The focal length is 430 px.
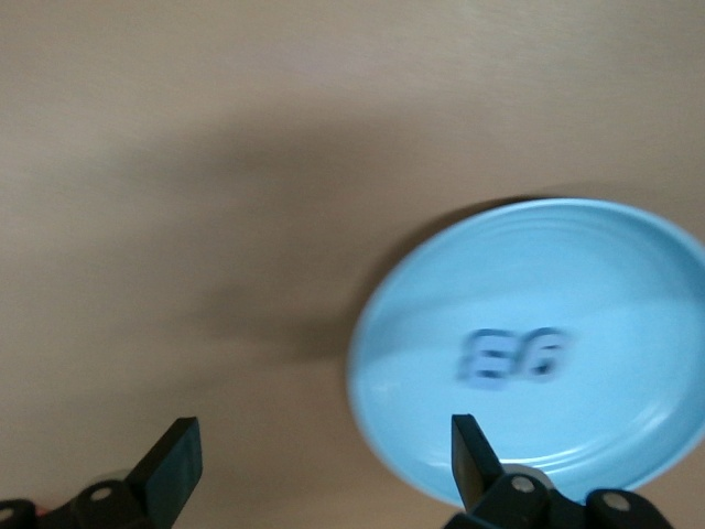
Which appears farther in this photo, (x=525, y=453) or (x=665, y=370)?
(x=525, y=453)

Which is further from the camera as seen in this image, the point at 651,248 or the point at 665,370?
the point at 665,370

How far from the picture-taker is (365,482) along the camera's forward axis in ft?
0.96

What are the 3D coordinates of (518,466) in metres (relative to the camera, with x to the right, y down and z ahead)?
(0.103, 0.126, 0.267)

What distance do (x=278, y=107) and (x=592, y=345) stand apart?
0.21 metres

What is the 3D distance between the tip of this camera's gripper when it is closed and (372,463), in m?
0.14

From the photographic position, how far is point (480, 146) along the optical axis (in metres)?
0.21

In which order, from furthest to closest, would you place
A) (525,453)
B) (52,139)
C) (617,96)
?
1. (525,453)
2. (52,139)
3. (617,96)

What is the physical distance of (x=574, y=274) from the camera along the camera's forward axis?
0.738 feet

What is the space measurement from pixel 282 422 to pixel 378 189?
164 mm

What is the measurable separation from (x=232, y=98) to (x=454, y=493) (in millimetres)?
259

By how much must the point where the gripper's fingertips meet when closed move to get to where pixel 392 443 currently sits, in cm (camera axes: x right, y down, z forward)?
(3.3, 4.6, 9.1)

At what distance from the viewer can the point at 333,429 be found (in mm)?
276

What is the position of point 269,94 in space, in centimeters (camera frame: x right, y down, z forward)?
(-4.1, -8.3, 20.5)

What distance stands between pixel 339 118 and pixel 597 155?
12.7 cm

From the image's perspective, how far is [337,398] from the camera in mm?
267

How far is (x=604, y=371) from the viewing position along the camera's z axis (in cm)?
24.5

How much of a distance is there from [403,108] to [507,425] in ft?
0.65

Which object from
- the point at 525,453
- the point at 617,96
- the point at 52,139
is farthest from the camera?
the point at 525,453

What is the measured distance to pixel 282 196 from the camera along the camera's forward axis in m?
0.22

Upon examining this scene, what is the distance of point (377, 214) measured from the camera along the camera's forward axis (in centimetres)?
22.3

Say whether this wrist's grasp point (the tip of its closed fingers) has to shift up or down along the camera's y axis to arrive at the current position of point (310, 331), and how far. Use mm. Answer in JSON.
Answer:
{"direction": "up", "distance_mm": 22}

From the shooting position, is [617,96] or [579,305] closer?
[617,96]

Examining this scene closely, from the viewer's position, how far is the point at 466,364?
0.25m

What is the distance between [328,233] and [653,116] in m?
0.17

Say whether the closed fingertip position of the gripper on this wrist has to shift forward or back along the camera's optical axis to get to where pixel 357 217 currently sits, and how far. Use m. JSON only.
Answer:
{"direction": "forward", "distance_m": 0.061}

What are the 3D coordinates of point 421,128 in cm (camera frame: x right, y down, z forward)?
(3.2, -6.7, 20.7)
